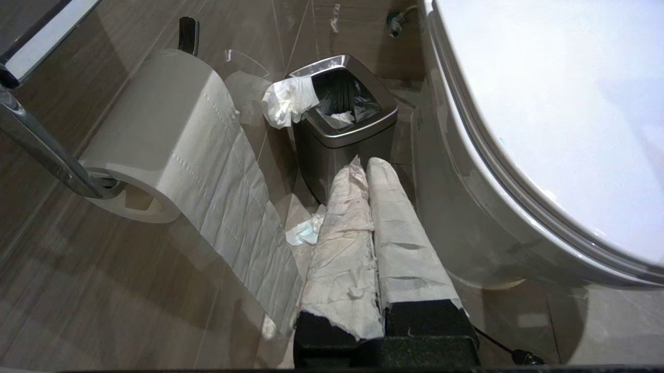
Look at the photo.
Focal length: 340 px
the wall-mounted paper roll seen at [156, 135] distance from viewpoint: 0.20m
lens-to-point [585, 253] distance: 0.35m
point [202, 96] distance from viewpoint: 0.23m
front-most of point [542, 28], point [590, 336]: point [542, 28]
d_depth(point [218, 312], point [98, 327]): 0.24m
spatial distance point [590, 336] to the wall-mounted paper roll seen at [156, 135]: 0.86m
camera range to point [119, 324]: 0.31m
